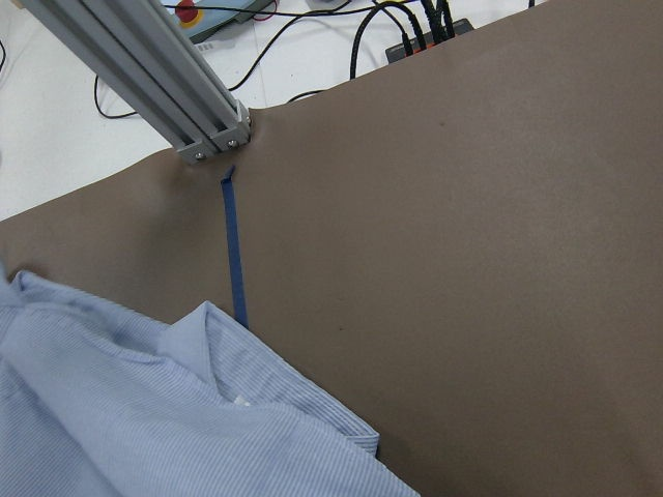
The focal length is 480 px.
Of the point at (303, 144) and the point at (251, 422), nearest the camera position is the point at (251, 422).
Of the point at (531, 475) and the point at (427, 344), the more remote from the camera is the point at (427, 344).
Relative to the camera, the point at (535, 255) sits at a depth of 0.307 m.
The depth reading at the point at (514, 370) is 0.284 m.
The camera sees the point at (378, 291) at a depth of 0.332 m.
